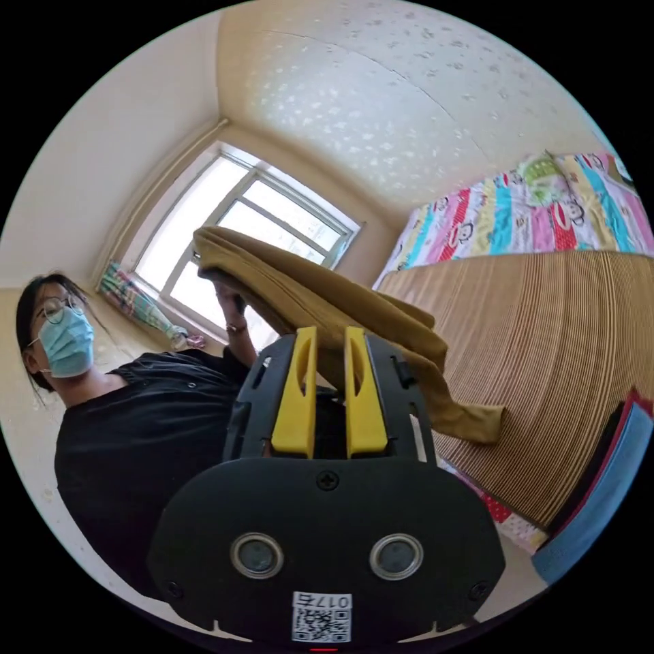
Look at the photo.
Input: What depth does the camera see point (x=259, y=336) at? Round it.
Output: 6 feet
